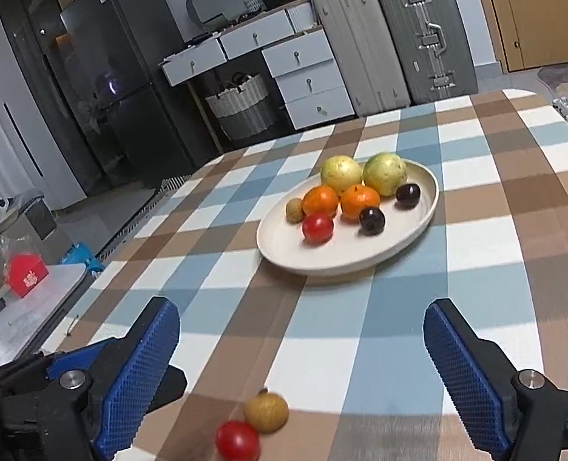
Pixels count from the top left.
Locate a brown longan with one point.
Answer:
x=266, y=413
Point to the loose red tomato.
Answer:
x=238, y=441
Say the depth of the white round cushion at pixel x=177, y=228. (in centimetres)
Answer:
There isn't a white round cushion in this view.
